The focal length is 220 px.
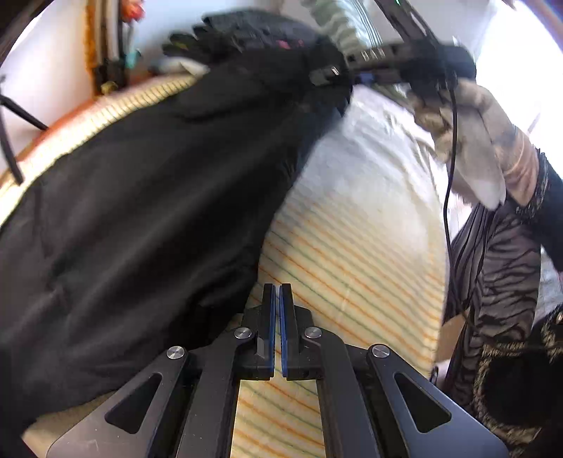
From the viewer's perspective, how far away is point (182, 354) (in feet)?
0.19

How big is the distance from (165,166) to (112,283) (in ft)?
0.29

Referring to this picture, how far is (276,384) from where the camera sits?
109 mm

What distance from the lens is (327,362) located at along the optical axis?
2.26 inches

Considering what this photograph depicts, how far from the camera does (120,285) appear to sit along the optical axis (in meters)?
0.10

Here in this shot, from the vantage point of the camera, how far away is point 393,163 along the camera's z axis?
278 mm

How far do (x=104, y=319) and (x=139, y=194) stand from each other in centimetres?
8.5

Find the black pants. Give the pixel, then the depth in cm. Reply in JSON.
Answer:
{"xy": [148, 211], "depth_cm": 12.4}

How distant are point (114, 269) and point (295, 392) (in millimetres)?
133

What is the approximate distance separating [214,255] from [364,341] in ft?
0.41

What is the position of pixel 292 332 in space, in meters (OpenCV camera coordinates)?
(0.005, 0.039, 0.078)

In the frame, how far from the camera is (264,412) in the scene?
0.10m

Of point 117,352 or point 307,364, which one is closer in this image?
point 307,364

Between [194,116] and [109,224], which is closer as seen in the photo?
[109,224]

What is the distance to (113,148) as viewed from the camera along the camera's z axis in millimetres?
142

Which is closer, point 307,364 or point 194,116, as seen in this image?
point 307,364

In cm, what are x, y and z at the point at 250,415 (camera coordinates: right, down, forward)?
(-1.8, 11.1, 9.5)

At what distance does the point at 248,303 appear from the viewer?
0.14 metres
